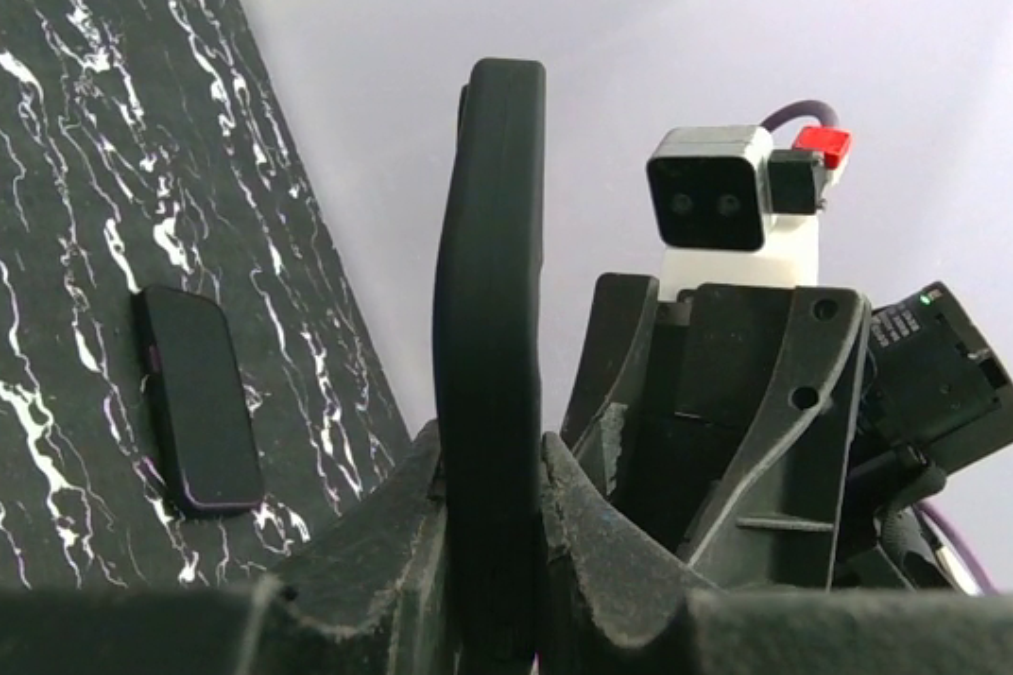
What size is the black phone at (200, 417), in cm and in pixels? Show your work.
Actual span ≈ 15.1 cm
Endpoints: (177, 289), (219, 514)
Span in pixels = √((219 − 177)² + (514 − 289)²) = 229 px
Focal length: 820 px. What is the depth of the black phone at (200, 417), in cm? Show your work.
Depth = focal length × actual span / span in pixels = 820 × 15.1 / 229 = 54.1 cm
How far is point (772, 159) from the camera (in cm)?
29.1
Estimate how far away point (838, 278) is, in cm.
69.8
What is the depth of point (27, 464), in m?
0.40
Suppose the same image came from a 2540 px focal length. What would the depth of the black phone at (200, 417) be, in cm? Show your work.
Depth = focal length × actual span / span in pixels = 2540 × 15.1 / 229 = 167.5 cm
